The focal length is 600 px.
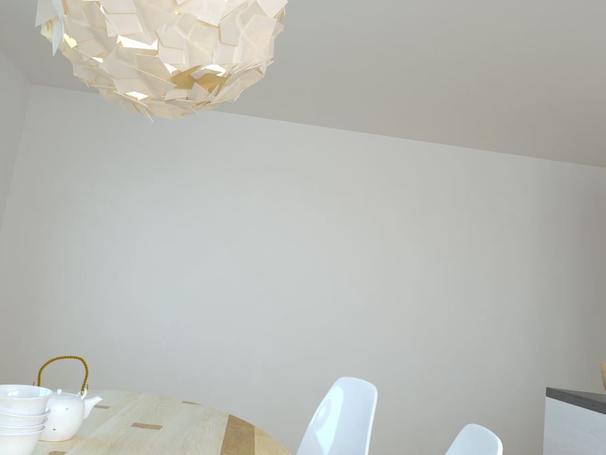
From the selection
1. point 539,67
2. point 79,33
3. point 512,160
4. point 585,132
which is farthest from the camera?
point 512,160

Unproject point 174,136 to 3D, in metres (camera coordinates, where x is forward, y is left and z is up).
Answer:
(4.93, 1.07, 0.75)

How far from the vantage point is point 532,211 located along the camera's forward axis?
5099mm

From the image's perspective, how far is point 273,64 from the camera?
3.87 metres

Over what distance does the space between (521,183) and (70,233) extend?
12.4ft

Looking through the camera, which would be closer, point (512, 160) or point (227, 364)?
point (227, 364)

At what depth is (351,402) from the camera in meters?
2.43

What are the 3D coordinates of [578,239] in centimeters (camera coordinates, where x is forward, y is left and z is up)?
(510, -235, -10)

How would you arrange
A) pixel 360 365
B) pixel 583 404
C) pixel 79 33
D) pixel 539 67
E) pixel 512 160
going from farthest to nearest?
pixel 512 160
pixel 360 365
pixel 539 67
pixel 583 404
pixel 79 33

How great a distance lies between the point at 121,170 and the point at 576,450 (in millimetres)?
3811

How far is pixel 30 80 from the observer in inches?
189

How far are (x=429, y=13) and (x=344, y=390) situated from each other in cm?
189

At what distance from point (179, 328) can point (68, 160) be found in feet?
5.39

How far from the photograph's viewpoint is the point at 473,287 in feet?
16.3

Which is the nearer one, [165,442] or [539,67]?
[165,442]

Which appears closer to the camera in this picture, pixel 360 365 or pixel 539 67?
pixel 539 67

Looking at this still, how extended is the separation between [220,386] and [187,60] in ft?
12.2

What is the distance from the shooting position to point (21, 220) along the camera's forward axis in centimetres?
474

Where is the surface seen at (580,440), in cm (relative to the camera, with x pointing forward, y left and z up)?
(234, -107, -82)

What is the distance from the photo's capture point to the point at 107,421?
73.7 inches

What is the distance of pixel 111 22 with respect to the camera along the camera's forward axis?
1302 mm

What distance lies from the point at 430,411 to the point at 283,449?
329 centimetres

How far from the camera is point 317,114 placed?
15.6ft
